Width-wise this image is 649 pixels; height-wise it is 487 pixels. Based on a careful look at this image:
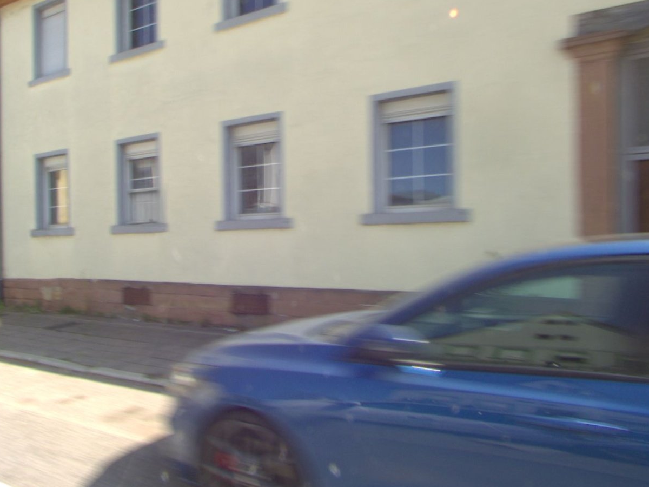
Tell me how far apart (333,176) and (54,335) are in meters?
4.82

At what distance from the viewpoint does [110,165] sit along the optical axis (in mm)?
9314

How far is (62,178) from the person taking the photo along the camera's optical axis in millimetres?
10823

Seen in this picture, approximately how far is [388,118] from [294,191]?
1.59 metres

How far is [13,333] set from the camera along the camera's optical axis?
7775mm

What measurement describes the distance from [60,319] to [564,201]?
26.2 feet

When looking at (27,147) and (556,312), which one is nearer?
(556,312)

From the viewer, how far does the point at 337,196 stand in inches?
288

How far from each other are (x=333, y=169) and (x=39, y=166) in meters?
6.67

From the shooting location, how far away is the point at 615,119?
6204mm

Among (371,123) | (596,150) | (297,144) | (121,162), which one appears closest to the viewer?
(596,150)

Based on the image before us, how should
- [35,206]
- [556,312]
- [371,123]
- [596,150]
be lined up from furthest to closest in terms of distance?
[35,206]
[371,123]
[596,150]
[556,312]

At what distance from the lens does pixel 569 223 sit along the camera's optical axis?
6.10 metres

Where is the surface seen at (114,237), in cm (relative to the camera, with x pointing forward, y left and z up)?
(929, 384, 10)

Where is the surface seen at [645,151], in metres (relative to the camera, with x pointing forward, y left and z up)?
(6.14, -3.38, 0.94)

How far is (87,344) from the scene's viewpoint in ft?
23.3

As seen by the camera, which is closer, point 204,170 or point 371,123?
point 371,123

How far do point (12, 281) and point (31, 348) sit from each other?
4.72 meters

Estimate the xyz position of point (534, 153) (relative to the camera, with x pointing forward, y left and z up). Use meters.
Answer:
(6.27, -2.31, 0.96)

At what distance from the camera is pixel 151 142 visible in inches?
356

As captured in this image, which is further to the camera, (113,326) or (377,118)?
(113,326)

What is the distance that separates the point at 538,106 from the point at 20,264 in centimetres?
999

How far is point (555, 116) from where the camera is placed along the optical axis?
6.16 metres
